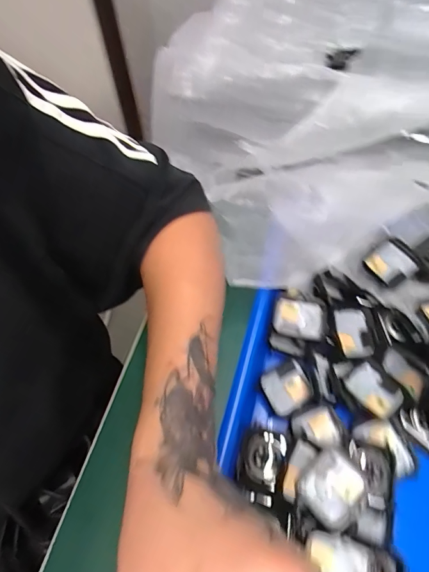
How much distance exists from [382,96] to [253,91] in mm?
110

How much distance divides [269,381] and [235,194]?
0.184m

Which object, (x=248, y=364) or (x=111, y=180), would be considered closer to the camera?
(x=111, y=180)

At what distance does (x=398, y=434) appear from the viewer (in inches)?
10.91

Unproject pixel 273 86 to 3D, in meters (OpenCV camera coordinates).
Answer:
(0.052, -0.178, 0.333)

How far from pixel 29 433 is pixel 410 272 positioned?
1.103 ft

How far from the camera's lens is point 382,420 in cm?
27.3

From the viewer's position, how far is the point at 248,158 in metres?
0.376

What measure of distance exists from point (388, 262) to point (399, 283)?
22 millimetres

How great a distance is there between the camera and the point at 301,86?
328 mm

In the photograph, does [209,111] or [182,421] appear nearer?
[182,421]

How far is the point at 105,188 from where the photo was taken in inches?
10.77

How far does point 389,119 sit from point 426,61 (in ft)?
0.173

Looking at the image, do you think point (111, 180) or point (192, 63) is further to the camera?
point (192, 63)

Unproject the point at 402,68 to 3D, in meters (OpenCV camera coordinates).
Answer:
(0.153, -0.177, 0.305)

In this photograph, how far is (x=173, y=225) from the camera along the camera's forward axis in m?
0.286

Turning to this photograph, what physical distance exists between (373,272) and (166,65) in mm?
261

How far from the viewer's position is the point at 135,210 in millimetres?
280

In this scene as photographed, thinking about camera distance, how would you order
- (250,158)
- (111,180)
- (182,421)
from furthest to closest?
(250,158), (111,180), (182,421)

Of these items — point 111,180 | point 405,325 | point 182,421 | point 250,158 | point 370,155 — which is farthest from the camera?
point 250,158

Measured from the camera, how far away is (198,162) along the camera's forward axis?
395 millimetres

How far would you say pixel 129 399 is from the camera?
32.7cm

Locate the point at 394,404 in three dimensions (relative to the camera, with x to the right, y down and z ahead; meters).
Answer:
(0.136, 0.090, 0.282)
